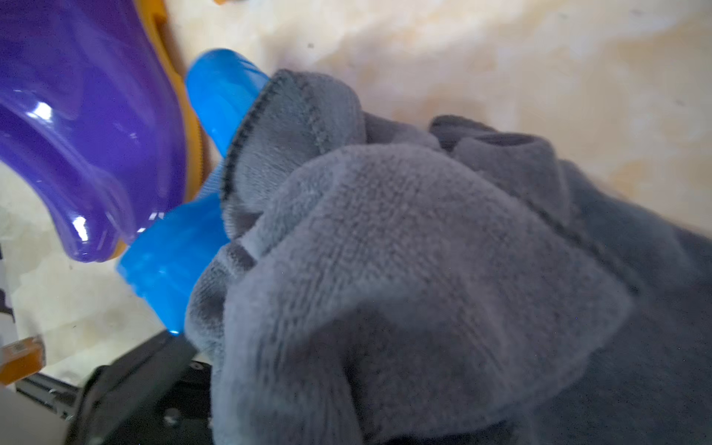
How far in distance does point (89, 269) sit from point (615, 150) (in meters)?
0.504

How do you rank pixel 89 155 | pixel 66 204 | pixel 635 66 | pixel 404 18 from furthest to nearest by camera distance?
1. pixel 66 204
2. pixel 89 155
3. pixel 404 18
4. pixel 635 66

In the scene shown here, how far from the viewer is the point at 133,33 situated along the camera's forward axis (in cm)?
18.2

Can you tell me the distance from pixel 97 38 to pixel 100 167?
0.263 ft

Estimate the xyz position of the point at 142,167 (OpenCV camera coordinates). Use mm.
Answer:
(-148, -33, 180)

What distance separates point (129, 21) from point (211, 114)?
143 mm

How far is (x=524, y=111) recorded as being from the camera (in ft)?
0.383

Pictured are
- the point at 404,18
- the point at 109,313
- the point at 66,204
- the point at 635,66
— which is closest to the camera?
the point at 635,66

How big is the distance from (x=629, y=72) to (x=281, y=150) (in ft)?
0.466

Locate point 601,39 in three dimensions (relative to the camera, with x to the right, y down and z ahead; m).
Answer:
(0.106, -0.068, 0.104)

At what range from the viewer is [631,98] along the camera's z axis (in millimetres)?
102

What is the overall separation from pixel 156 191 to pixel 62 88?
0.076 m

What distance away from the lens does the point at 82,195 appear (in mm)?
220

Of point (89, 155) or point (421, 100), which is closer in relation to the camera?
point (421, 100)

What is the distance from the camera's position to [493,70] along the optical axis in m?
0.120

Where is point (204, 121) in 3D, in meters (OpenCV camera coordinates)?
(-0.071, -0.044, 0.124)

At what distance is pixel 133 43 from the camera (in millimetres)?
179

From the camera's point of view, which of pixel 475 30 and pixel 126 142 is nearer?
pixel 475 30

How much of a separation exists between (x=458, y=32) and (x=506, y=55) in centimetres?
2.5

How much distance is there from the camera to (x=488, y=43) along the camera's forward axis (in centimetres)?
12.0

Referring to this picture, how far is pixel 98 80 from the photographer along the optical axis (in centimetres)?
16.7

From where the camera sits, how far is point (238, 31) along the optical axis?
0.605 ft
